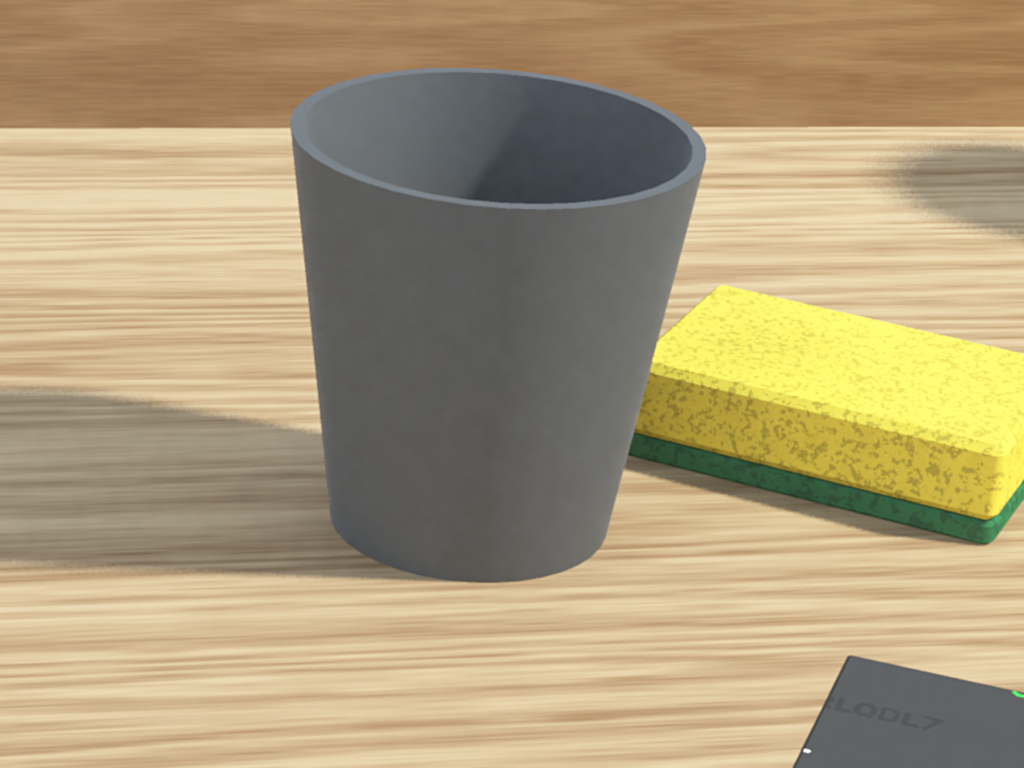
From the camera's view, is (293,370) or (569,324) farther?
(293,370)

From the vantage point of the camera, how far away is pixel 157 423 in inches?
30.51

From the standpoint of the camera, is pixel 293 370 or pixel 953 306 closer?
pixel 293 370

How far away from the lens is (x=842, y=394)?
759 millimetres

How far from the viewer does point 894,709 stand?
1.921 feet

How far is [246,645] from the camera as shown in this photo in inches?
26.64

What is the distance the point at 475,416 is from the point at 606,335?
33mm

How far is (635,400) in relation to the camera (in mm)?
712

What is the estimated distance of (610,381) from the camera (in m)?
0.696

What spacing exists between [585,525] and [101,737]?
13.2cm

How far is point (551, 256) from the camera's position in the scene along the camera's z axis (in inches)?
26.33

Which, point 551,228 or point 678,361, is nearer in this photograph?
point 551,228

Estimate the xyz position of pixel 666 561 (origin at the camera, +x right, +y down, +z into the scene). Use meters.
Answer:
(0.035, 0.040, 0.728)

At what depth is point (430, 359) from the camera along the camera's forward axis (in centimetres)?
68.2

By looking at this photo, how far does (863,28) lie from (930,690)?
733 mm

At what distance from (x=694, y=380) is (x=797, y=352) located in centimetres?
3.2

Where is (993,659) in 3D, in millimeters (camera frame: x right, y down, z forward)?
(104, 60, 697)
